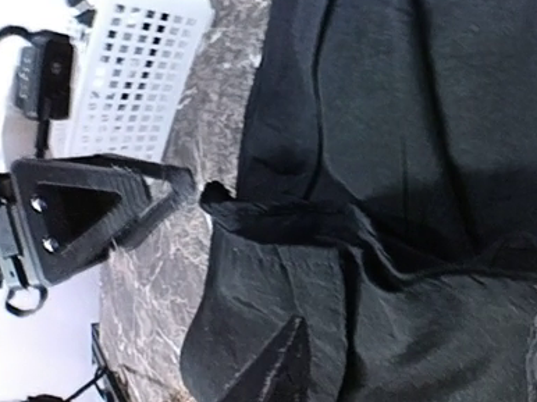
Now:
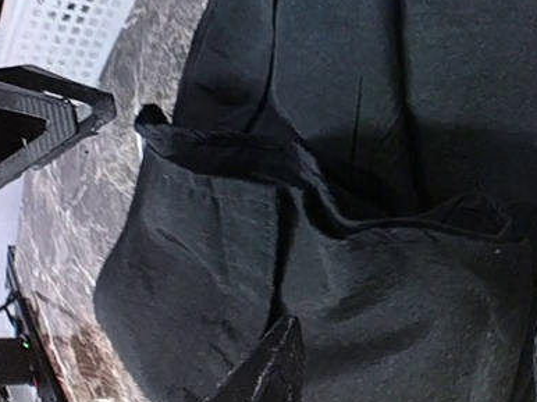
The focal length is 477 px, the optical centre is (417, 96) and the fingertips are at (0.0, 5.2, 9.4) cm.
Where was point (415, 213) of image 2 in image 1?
[463, 260]
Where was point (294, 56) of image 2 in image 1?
[339, 123]
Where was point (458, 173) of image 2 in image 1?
[505, 214]
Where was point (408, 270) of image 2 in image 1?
[464, 313]
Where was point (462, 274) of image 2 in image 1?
[512, 312]
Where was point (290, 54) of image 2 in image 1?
[335, 122]
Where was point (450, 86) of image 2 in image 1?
[485, 134]
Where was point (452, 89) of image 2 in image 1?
[488, 136]
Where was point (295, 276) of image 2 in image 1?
[364, 328]
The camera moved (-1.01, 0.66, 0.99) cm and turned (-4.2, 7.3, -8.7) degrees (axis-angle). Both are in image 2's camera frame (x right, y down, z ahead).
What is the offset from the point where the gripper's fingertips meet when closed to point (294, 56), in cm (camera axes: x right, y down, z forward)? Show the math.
In image 1: (339, 123)
Lens distortion: too large to triangulate
Depth by eye ≈ 20.7 cm
Right of the camera ≈ -5.5 cm
Down from the camera ≈ -1.8 cm
From the fingertips = (right, down, depth) − fingertips = (-5.5, -1.8, 20.7) − (0.0, 5.2, 9.4) = (-5.5, -7.0, 11.3) cm
Between the fingers? no
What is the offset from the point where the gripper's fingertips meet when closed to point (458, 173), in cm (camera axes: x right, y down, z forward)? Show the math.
In image 1: (505, 214)
Lens distortion: small
Corrected for the turn = (505, 214) rotated by (4.2, -7.3, 8.7) degrees = (427, 183)
Disparity in x = 427 − 458 = -31 px
Pixels from centre = 427 − 417 = 10 px
Depth = (focal length × move right − pixels from centre × move ahead) / disparity = (477 × (-1.01) − 10 × 0.99) / (-31) = (-481.77 − 9.9) / (-31) = -491.67 / (-31) = 15.9 cm
Right of the camera = (x − centre x) × depth / focal length = (458 − 417) × 15.9 / 477 = 1.4 cm
Down from the camera = (y − centre y) × depth / focal length = (173 − 96) × 15.9 / 477 = 2.6 cm
From the fingertips = (right, down, depth) − fingertips = (1.4, 2.6, 15.9) − (0.0, 5.2, 9.4) = (1.4, -2.6, 6.5) cm
Between the fingers? no
